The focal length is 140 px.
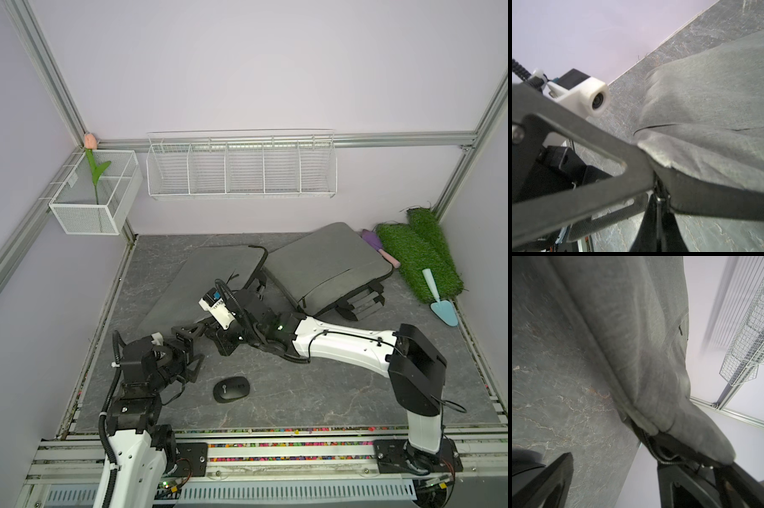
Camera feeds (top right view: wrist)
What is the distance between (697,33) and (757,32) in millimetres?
132

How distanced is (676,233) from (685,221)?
7.04 inches

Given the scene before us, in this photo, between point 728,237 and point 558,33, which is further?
point 558,33

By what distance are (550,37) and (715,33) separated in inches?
15.81

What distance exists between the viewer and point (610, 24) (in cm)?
37.6

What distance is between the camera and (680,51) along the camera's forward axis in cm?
35.2

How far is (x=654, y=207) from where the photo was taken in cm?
7.9

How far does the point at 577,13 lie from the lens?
35.1 cm

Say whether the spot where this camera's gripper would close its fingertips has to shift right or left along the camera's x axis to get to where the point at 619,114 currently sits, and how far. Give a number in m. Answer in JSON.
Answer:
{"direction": "left", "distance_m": 0.055}

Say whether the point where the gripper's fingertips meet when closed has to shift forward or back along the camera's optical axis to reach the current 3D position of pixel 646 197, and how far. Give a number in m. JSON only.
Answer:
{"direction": "forward", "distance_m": 0.046}

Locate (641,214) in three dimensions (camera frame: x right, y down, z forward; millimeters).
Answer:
(8, 139, 240)

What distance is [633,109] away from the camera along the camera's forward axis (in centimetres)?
34.4

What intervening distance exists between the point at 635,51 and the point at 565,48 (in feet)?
0.595

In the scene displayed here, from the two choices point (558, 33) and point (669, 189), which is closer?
point (669, 189)

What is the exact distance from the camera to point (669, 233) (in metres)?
0.062

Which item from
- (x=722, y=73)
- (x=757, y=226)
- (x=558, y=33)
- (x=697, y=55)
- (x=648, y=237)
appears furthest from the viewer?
(x=558, y=33)

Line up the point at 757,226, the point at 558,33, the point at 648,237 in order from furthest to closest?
the point at 558,33 → the point at 757,226 → the point at 648,237

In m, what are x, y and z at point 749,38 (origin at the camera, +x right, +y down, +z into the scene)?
(0.235, -0.173, 0.268)

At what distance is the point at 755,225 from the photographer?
0.167 metres

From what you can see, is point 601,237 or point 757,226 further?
point 601,237

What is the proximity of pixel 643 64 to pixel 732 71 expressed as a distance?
0.228 metres

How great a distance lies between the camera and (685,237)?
200mm

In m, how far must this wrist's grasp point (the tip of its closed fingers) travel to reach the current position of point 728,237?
0.164

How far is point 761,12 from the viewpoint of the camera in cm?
28.7

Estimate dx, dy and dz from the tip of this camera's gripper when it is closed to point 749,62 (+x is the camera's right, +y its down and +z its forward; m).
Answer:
(0.195, -0.159, 0.141)

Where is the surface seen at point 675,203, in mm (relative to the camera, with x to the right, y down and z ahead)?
(20, 38, 72)

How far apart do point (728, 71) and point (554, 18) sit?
15.67 inches
